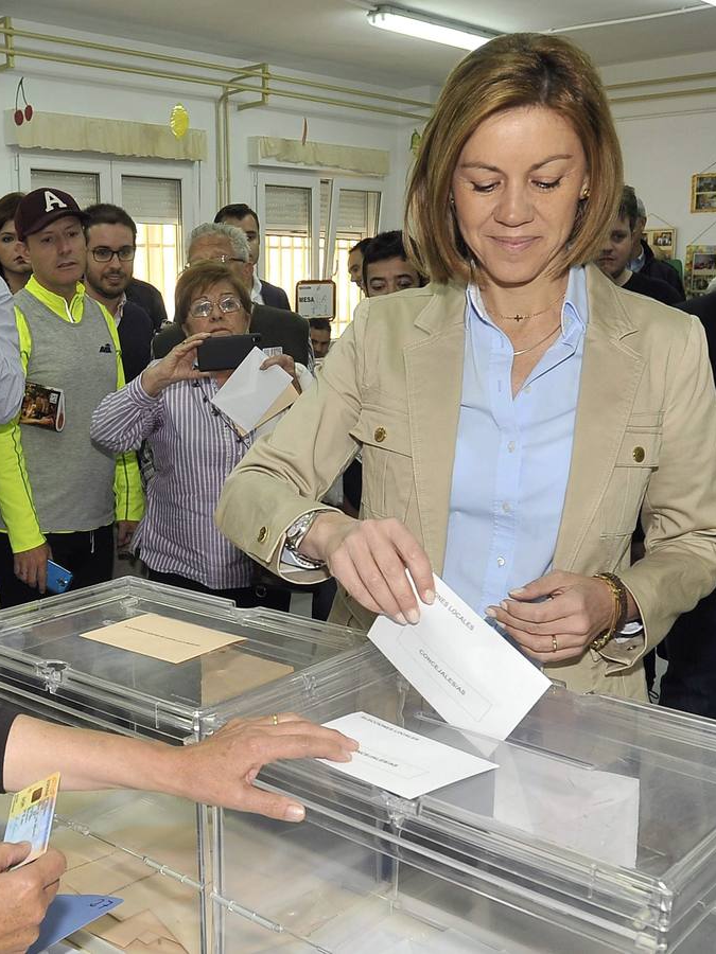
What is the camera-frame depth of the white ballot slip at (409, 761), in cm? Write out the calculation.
Edges: (323, 724), (465, 779)
True span across the view ≈ 15.0 cm
Span in the image = sqrt((465 - 323)^2 + (779 - 724)^2) = 152 px
Focal length ≈ 990 px
Depth = focal length * true span / span in the image = 990 * 15.0 / 152 = 97.7 cm
